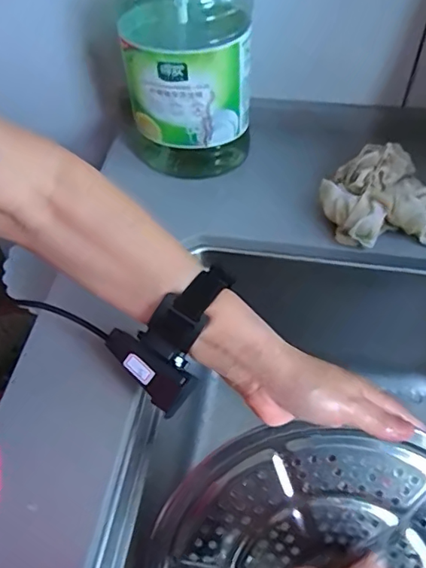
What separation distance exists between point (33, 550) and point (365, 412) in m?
0.309

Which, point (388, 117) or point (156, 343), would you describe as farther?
point (388, 117)

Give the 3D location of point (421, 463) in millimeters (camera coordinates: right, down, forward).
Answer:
(156, 136, 385)

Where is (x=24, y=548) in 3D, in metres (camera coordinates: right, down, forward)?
(-0.165, 0.232, 0.437)

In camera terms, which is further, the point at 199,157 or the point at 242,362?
the point at 199,157

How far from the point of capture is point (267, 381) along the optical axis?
36.3 centimetres

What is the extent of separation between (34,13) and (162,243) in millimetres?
365

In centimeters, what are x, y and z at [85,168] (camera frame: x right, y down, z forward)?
(-9.0, -8.0, 37.8)

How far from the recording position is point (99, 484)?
478 mm

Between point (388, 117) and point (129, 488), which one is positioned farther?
point (388, 117)

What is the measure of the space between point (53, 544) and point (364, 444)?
11.17 inches

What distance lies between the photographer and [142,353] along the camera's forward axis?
391mm

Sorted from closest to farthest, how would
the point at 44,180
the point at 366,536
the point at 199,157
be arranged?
the point at 44,180 → the point at 366,536 → the point at 199,157

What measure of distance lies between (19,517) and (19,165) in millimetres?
307

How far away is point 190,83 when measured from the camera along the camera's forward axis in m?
0.487

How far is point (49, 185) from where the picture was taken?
0.361 meters

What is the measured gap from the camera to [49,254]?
0.379 m

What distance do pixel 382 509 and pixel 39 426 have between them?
31.2 cm

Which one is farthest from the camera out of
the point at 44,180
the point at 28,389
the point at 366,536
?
the point at 28,389

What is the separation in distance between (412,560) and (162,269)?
295 millimetres

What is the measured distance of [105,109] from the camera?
0.631 m

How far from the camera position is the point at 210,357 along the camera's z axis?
377 mm

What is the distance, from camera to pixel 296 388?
1.169ft
